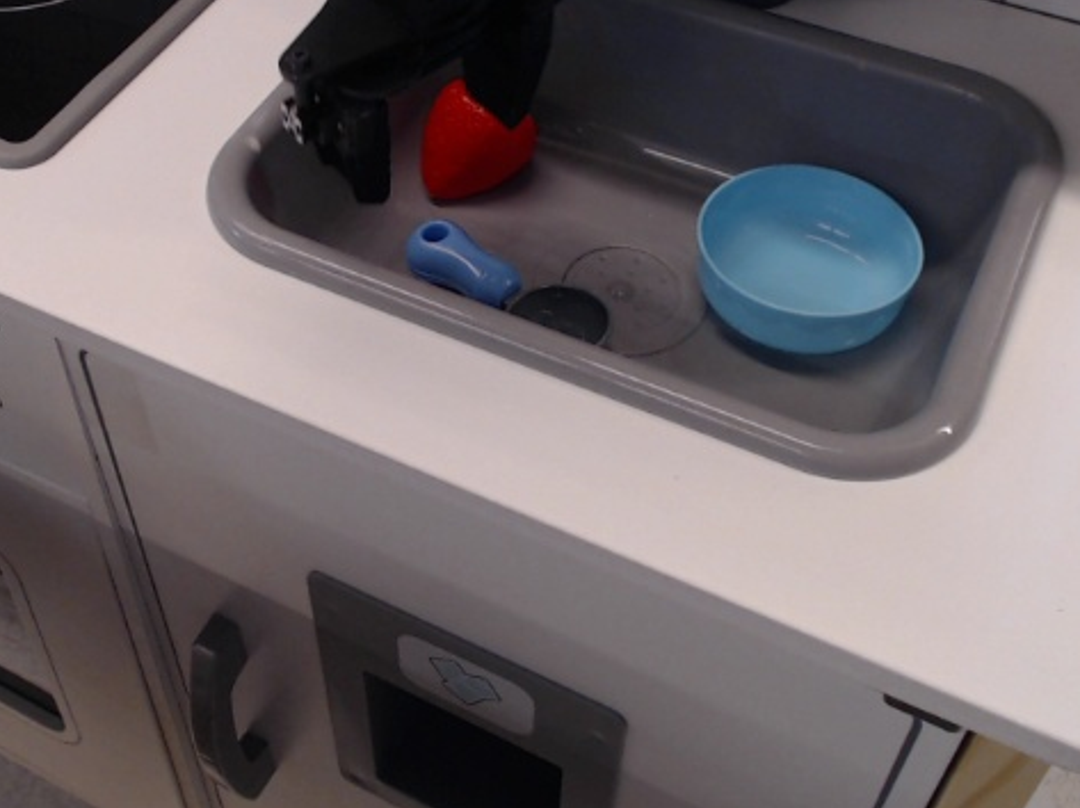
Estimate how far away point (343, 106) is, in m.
0.398
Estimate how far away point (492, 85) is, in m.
0.458
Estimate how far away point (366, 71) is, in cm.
41.1
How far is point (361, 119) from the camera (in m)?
0.400
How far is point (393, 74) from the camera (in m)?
0.412
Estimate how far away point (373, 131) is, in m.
0.408
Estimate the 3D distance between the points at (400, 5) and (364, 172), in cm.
5.4
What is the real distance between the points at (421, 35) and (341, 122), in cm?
3.4
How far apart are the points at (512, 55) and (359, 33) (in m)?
0.063
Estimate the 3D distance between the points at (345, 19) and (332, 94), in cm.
2.2
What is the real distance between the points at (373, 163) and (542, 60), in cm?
6.7
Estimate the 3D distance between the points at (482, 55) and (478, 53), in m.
0.002
